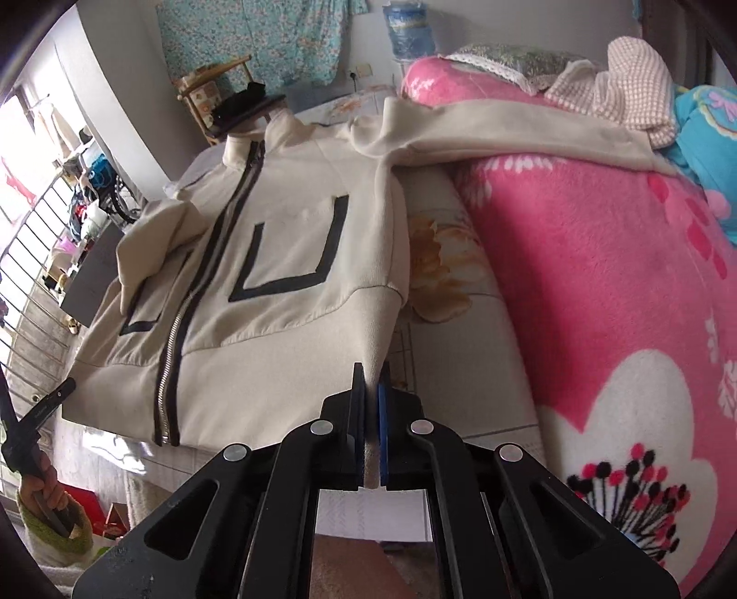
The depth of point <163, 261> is 12 inches.
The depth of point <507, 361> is 6 inches.
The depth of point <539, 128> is 10 inches.
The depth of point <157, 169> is 45 inches.
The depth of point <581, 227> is 7 inches.
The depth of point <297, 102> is 56 inches.
